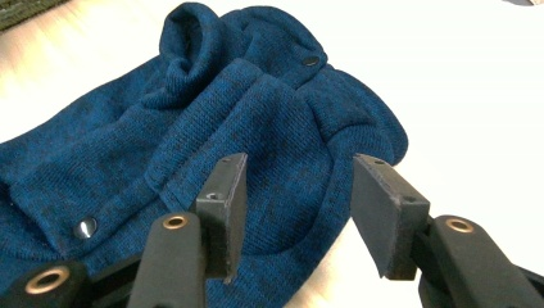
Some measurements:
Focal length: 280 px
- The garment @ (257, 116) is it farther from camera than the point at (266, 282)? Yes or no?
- Yes.
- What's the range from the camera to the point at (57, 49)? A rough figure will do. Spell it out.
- Twenty-four centimetres.
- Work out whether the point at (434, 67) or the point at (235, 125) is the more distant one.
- The point at (434, 67).
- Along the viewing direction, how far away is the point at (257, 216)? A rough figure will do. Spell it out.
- Thirteen centimetres.
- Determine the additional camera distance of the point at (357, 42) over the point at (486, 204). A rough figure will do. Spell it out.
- Six centimetres.
